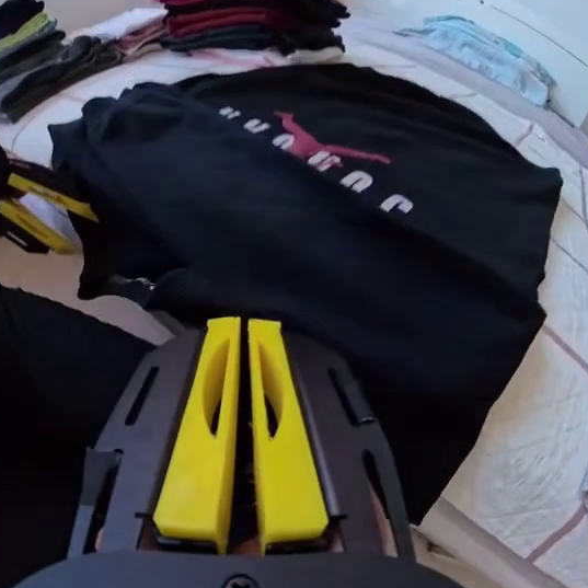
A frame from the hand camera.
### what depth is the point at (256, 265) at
0.258 m or so.

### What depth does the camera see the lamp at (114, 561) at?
I don't see a lamp.

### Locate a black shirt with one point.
(335, 199)

